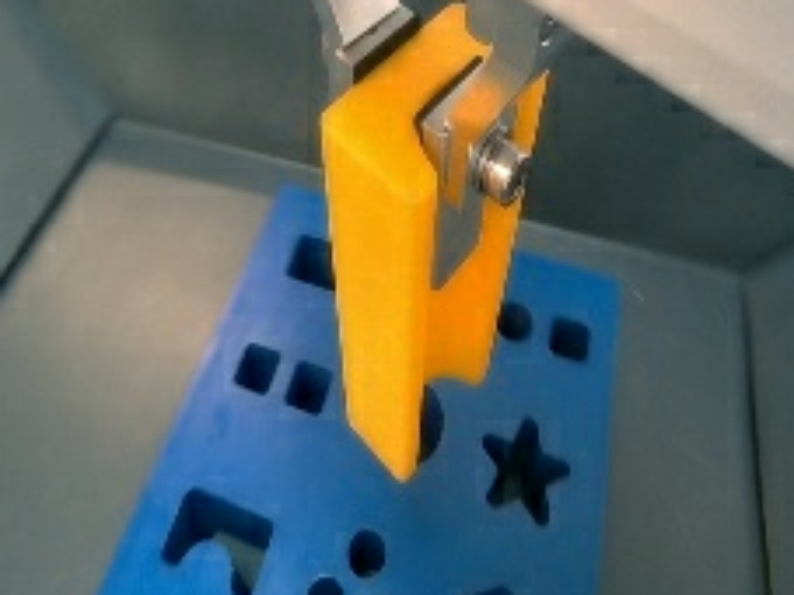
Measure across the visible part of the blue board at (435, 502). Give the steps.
Physical size ~ 22.5 cm
Endpoints: (181, 418), (599, 557)
Size in the image = sqrt((599 - 181)**2 + (557 - 418)**2) = 441 px
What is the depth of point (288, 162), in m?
0.46
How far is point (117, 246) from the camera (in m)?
0.43
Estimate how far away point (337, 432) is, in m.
0.30
